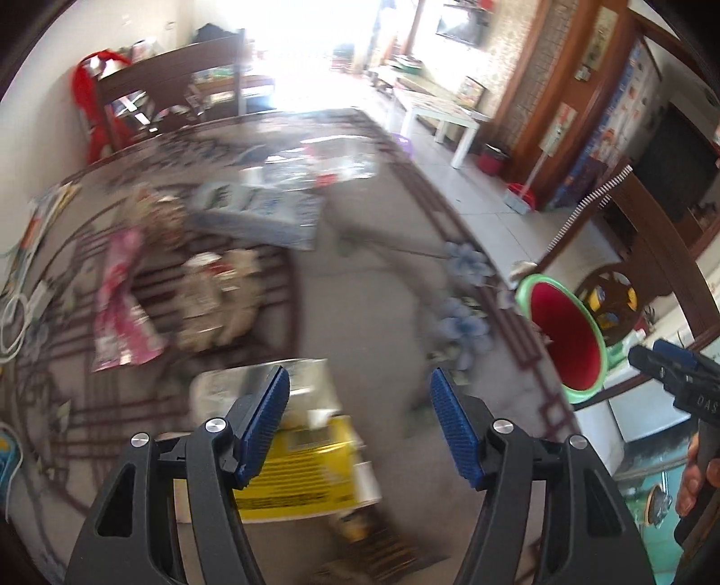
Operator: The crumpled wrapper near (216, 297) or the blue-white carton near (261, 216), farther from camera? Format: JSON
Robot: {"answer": "blue-white carton"}
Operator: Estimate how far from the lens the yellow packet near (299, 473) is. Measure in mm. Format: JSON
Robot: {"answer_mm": 132}
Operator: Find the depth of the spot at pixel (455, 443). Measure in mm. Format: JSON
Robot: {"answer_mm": 82}
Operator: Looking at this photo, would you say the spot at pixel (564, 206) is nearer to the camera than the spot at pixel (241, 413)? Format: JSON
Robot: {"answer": false}
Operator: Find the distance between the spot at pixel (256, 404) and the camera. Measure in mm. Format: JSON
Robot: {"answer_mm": 85}
